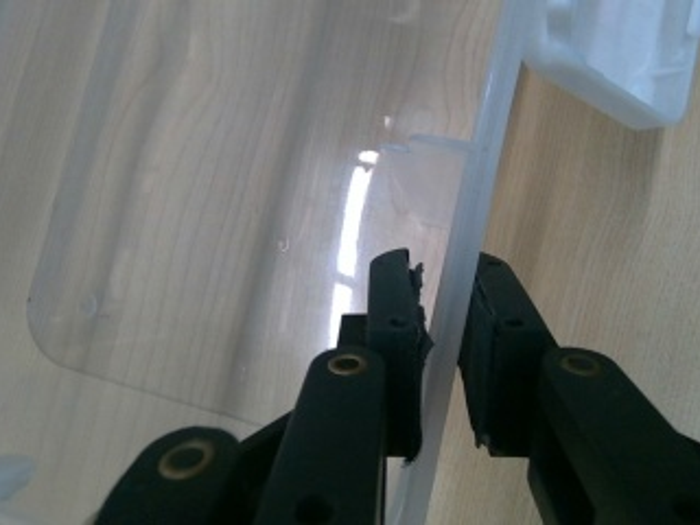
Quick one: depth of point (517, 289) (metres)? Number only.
0.087
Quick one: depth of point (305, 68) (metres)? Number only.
0.201
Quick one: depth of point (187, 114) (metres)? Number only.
0.211
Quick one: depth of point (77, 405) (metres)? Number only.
0.209
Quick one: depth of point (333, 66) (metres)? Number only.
0.199
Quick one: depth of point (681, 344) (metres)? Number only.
0.162
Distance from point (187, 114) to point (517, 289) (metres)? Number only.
0.174
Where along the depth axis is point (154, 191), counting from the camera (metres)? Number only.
0.211
